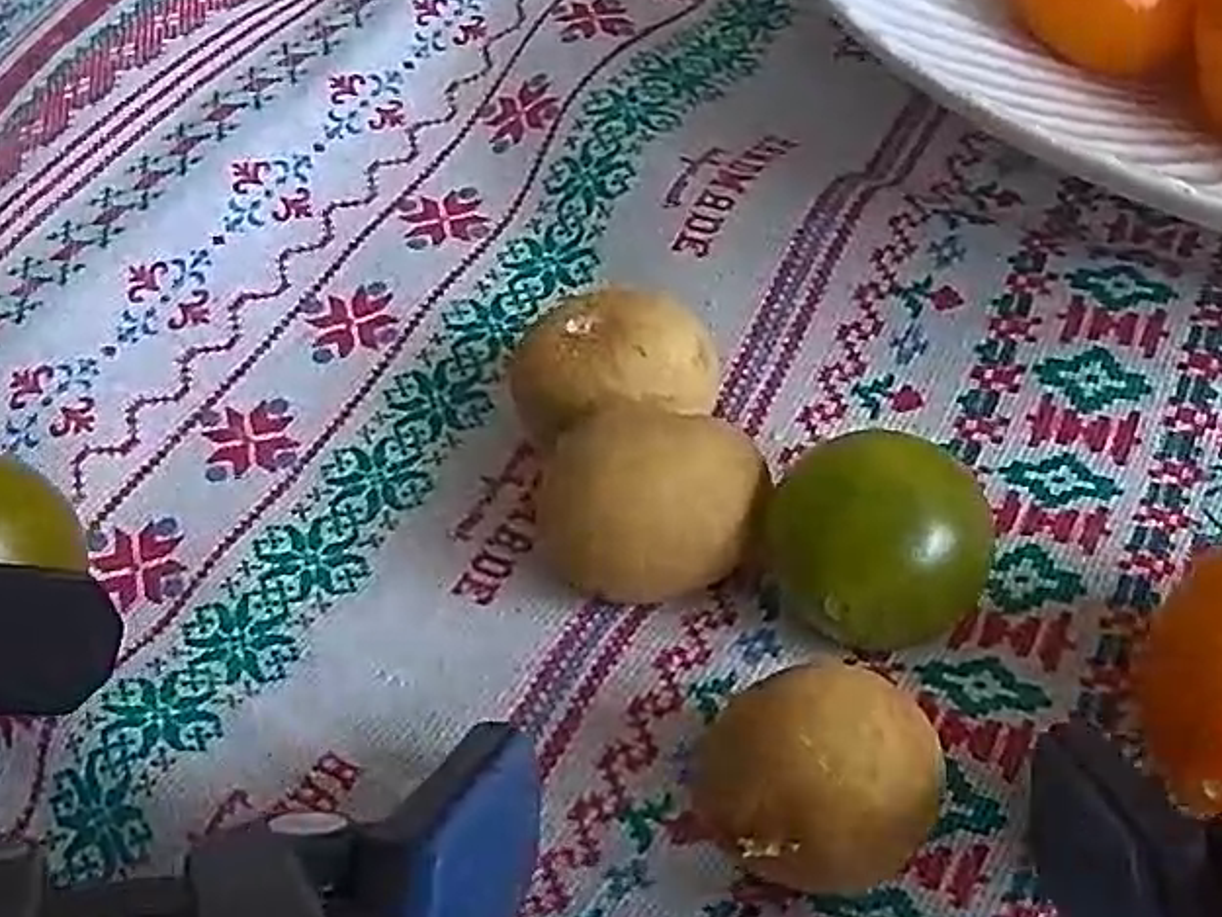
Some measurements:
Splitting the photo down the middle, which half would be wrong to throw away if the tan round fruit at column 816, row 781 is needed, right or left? Right
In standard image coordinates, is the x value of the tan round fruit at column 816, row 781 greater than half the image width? Yes
